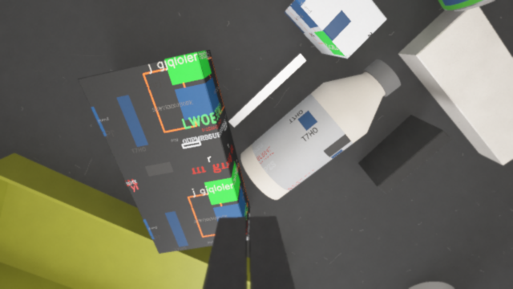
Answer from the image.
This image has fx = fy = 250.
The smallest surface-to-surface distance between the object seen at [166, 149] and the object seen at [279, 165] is 0.3 in.
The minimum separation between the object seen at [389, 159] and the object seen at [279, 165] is 1.6 in.
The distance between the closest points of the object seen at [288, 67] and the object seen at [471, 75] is 3.4 in.
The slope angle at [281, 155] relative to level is 27°.
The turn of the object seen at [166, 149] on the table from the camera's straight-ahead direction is 12°.
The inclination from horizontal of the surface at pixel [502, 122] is 0°.
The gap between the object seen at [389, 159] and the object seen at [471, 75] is 1.0 in.
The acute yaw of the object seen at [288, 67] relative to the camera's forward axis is 46°.
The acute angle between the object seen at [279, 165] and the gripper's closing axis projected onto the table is 43°.
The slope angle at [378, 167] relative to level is 90°.
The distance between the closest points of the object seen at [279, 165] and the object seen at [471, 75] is 1.0 in.
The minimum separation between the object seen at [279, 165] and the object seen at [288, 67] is 1.0 in.
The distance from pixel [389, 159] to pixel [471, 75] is 3.8 in.
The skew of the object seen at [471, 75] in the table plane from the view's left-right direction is 43°.
